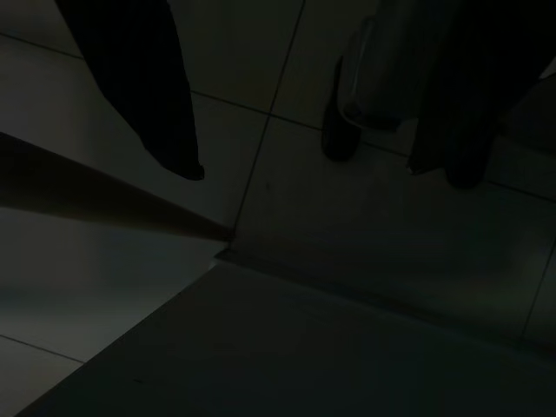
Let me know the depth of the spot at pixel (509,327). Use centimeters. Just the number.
63.8
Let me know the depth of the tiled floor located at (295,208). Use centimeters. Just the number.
64.6
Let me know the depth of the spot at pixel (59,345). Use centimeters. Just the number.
73.6
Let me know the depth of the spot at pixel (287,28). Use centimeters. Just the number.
62.2
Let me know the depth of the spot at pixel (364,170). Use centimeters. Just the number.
62.8
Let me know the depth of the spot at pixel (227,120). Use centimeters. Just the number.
64.5
